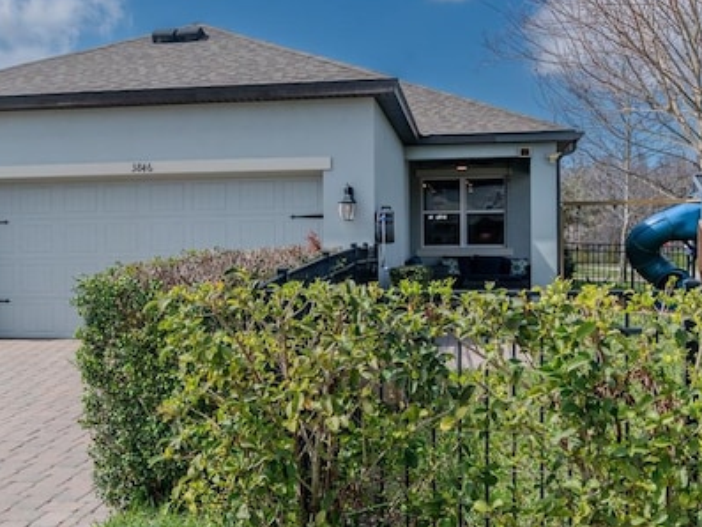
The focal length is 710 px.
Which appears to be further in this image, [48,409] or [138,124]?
[138,124]

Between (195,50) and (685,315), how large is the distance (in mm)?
10892

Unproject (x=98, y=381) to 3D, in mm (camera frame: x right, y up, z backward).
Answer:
(-1383, -642, -3809)

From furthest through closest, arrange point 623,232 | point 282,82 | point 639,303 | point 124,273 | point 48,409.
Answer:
1. point 623,232
2. point 282,82
3. point 48,409
4. point 124,273
5. point 639,303

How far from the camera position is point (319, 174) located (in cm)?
1013

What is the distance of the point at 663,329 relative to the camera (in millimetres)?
2619

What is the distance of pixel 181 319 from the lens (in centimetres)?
297

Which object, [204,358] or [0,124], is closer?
[204,358]

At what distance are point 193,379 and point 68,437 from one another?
10.4 ft

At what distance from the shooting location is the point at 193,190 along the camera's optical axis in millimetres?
10298

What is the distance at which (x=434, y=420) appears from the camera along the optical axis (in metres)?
2.75

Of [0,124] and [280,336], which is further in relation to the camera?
[0,124]

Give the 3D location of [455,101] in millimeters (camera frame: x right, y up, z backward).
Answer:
(2258, 3521, -15455)

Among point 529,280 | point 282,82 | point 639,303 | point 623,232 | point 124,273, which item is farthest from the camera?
point 623,232

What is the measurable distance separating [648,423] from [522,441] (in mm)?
455

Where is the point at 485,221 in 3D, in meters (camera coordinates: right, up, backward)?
(2.91, 0.91, -15.49)

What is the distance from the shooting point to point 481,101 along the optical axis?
15384mm

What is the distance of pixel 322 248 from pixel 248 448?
694cm

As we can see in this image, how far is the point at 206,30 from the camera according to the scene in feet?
43.5

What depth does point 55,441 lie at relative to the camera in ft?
17.7

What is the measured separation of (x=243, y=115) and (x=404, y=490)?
7.95 metres

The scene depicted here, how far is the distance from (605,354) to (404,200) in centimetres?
1133

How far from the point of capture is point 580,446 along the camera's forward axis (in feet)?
8.49
